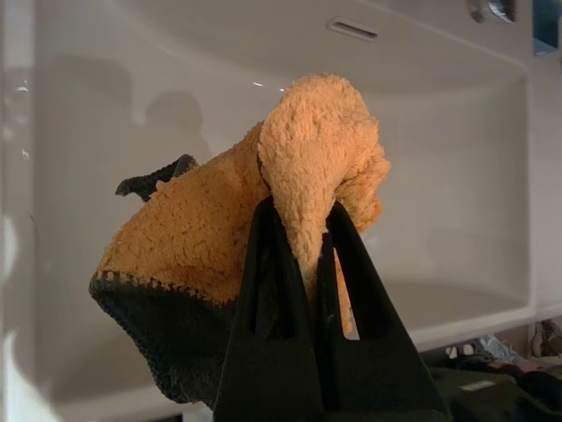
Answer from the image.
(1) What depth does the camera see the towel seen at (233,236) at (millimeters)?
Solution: 127 mm.
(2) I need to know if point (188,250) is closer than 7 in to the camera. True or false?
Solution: True.
